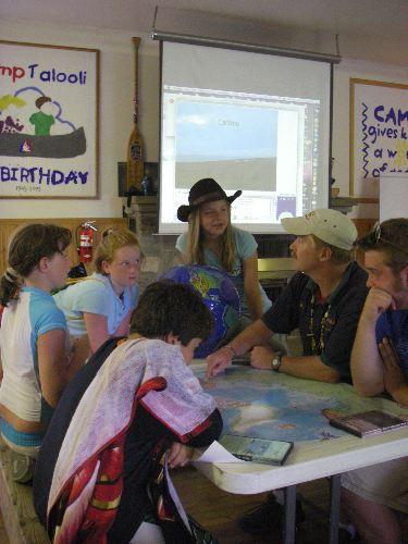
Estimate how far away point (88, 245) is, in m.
4.361
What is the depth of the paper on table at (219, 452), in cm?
107.3
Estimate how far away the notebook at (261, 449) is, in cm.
109.8
